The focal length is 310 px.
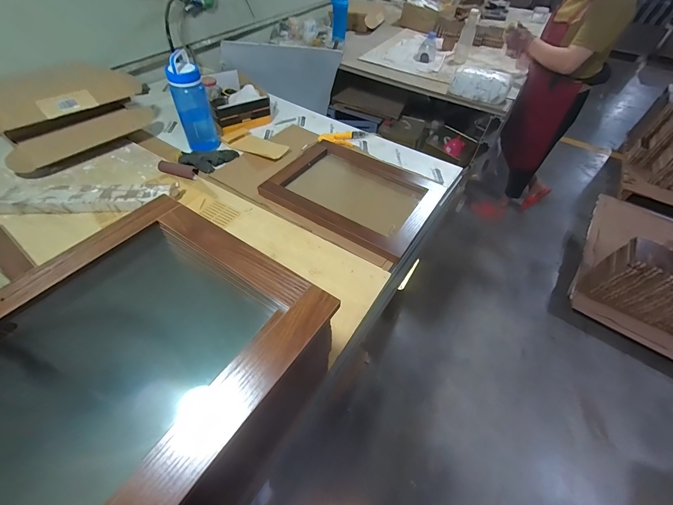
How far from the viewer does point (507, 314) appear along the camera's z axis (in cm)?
180.2

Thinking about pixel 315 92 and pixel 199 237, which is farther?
pixel 315 92

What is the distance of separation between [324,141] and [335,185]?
192 millimetres

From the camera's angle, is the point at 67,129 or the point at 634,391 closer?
the point at 67,129

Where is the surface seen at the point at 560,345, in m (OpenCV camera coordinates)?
(1.236, 0.517, 1.691)

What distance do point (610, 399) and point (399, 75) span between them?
205.5 cm

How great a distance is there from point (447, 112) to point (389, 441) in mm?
1911

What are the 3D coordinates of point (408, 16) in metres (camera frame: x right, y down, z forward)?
(0.491, -1.593, 2.118)

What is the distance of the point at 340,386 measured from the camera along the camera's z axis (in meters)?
1.38

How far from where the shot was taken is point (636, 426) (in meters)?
1.49

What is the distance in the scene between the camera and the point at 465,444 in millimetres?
1379

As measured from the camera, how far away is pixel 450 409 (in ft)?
4.80

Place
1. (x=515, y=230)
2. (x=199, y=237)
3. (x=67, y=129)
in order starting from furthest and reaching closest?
(x=515, y=230) > (x=67, y=129) > (x=199, y=237)

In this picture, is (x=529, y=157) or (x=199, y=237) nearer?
(x=199, y=237)

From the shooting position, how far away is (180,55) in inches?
35.53

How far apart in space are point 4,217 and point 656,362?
2902 mm

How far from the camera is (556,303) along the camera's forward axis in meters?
1.87

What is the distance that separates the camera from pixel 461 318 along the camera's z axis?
174.0 cm

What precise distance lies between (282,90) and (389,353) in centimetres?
153.4

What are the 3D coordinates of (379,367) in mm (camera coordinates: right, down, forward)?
(211, 559, 1482)

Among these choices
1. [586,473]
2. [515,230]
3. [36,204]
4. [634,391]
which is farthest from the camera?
[515,230]

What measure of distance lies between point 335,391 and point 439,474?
1.873 feet

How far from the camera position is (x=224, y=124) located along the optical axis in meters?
1.16
